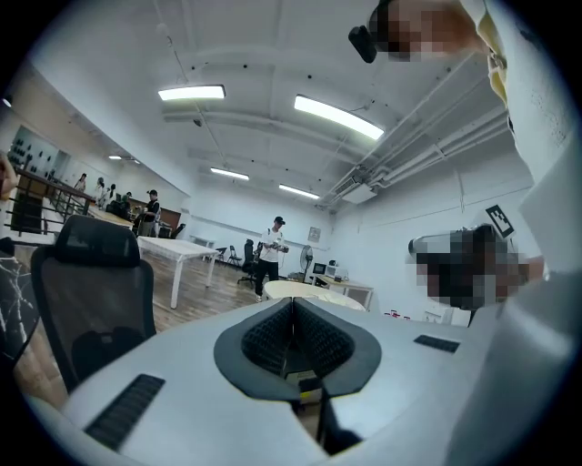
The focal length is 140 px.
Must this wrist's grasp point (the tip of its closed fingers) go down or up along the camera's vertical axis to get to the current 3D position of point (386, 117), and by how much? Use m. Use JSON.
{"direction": "up", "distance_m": 2.159}

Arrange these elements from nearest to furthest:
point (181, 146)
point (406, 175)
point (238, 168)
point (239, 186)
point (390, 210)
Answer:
point (406, 175) < point (390, 210) < point (181, 146) < point (238, 168) < point (239, 186)

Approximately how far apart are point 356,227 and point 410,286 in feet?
8.545

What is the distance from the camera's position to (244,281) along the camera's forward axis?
3.687m

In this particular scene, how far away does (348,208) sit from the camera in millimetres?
5010

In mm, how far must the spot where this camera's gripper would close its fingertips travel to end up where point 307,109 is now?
2185

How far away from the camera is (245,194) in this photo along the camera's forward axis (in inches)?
215.48

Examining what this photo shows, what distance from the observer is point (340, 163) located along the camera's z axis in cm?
342.0

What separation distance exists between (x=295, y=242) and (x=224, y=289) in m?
3.452

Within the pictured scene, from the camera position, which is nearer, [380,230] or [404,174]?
[404,174]

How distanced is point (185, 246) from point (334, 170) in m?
4.118

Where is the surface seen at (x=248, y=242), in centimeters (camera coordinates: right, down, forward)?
(-121.7, 38.7, 385.9)

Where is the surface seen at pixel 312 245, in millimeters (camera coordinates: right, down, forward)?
(921, 686, 5760)

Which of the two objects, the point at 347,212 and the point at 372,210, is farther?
the point at 347,212

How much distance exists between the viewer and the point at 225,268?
444.9 cm

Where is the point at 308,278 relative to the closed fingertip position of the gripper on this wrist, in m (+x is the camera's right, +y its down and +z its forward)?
(0.696, 1.900, 5.051)

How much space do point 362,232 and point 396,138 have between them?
2.595 m

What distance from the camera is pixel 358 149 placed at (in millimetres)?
2685

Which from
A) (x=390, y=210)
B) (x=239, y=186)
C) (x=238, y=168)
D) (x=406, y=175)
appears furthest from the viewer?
(x=239, y=186)

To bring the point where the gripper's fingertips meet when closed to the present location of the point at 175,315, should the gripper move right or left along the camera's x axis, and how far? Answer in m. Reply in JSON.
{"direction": "left", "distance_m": 1.512}

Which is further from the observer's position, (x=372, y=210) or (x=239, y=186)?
(x=239, y=186)

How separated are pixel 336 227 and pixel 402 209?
317.0 centimetres

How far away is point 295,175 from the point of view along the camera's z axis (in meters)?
4.466

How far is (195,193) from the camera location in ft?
16.683

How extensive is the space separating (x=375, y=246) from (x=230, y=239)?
5.034m

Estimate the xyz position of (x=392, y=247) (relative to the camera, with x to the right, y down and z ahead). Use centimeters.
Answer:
(219.2, 38.7, 255.1)

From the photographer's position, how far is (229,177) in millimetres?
5259
